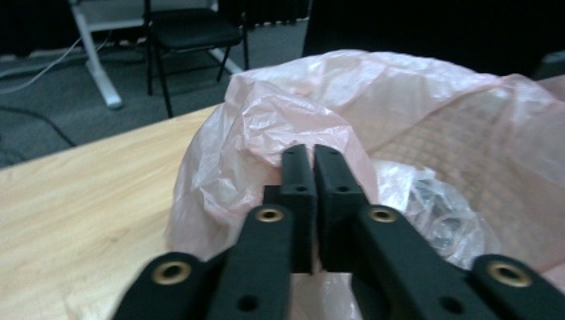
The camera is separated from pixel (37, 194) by 406 millimeters.
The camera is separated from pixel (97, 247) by 363 millimeters.
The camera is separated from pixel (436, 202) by 238 millimeters.
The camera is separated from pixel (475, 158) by 240 millimeters.
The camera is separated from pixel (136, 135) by 514 millimeters.
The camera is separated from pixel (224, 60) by 1627 millimeters.
